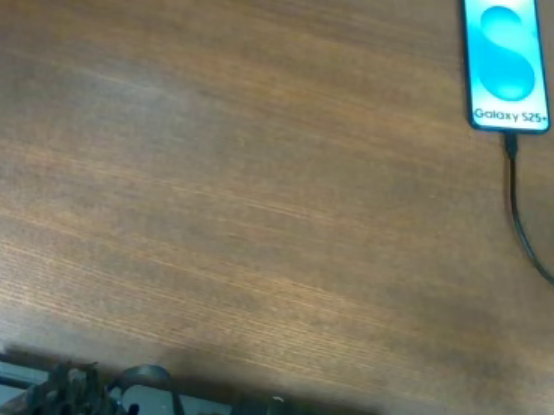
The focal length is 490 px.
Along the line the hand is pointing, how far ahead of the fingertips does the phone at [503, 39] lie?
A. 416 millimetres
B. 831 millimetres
A.
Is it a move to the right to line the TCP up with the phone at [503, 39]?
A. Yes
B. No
A.
